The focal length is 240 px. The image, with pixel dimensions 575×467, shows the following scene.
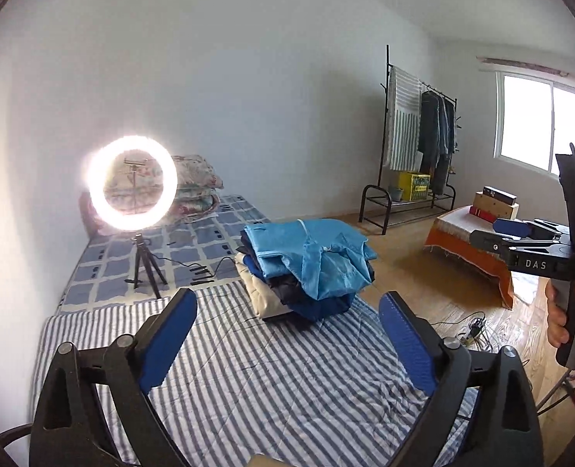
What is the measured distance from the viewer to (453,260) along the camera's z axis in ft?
5.276

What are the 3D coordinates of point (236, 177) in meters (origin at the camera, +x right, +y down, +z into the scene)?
(-0.386, -0.423, 1.734)

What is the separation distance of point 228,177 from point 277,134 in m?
0.505

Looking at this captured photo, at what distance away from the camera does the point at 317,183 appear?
6.913 feet

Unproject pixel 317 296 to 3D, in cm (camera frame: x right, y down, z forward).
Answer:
(6.5, 13.7, 50.7)

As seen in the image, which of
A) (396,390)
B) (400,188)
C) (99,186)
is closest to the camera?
(396,390)

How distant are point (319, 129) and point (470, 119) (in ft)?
7.314

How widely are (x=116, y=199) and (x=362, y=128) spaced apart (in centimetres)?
212.2

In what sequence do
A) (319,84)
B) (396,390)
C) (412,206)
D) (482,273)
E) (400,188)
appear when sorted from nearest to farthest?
(396,390), (482,273), (319,84), (400,188), (412,206)

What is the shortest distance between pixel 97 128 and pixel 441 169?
3.077 metres

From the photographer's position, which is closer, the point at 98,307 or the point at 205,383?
the point at 205,383

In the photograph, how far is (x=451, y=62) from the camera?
207.7cm

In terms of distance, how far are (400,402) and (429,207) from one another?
3091mm

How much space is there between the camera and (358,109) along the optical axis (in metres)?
1.982

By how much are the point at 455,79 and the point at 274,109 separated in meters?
2.728

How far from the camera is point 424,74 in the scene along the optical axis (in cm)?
220.6

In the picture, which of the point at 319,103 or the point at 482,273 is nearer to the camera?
the point at 482,273

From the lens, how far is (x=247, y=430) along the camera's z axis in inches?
12.93

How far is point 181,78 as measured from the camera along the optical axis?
1.222 m

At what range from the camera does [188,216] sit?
4.063 feet

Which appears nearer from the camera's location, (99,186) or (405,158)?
(99,186)

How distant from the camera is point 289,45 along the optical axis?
1464mm

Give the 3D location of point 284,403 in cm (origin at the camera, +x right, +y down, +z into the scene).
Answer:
(-0.5, 34.2, 39.0)
